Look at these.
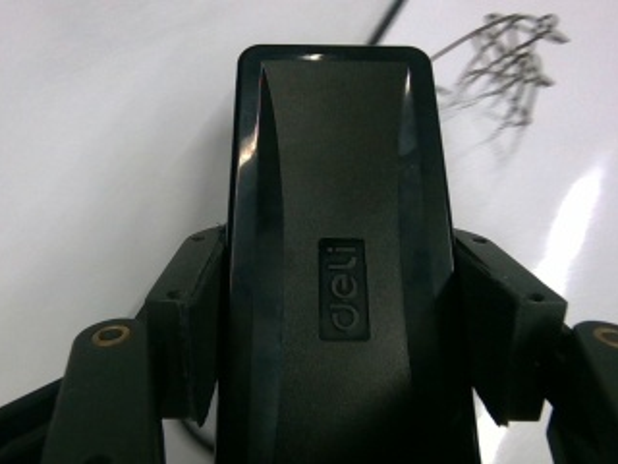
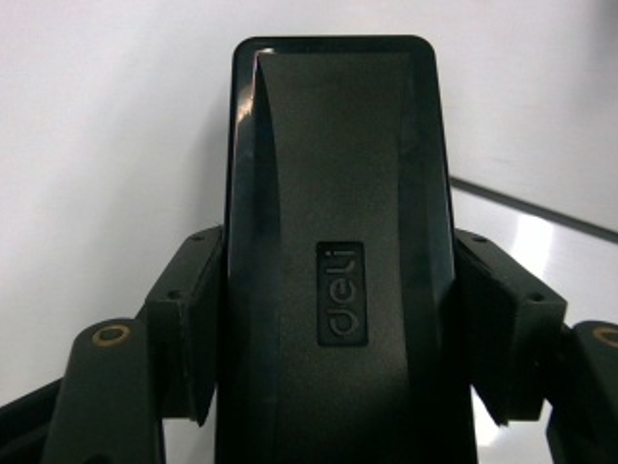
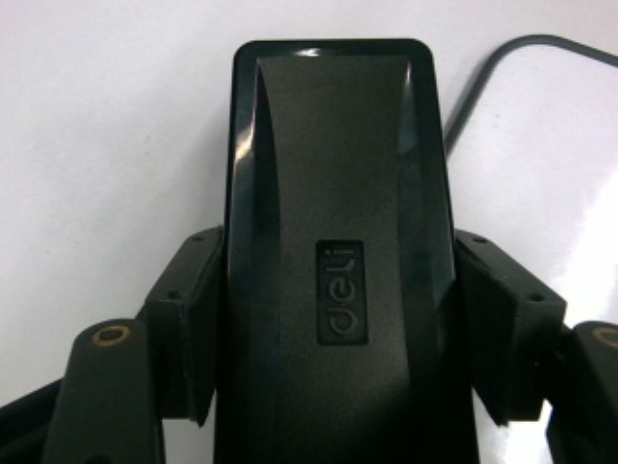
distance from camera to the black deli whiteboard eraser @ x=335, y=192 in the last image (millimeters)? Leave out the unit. 83
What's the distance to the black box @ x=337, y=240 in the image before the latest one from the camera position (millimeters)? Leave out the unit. 80
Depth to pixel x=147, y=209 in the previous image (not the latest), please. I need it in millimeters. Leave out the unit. 128
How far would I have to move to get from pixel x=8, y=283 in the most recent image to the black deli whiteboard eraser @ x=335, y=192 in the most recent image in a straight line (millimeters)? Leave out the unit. 112
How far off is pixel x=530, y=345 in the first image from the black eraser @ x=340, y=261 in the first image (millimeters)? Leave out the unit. 33
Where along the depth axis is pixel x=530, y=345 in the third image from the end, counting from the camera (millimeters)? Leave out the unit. 66
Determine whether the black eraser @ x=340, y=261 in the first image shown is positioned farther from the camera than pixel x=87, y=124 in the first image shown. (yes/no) No.
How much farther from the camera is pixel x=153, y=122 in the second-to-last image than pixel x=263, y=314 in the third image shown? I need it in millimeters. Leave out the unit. 60
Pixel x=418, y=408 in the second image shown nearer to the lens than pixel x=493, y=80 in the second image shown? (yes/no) Yes.
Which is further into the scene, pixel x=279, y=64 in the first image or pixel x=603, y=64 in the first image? pixel x=603, y=64 in the first image
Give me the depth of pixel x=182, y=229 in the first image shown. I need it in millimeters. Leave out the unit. 127
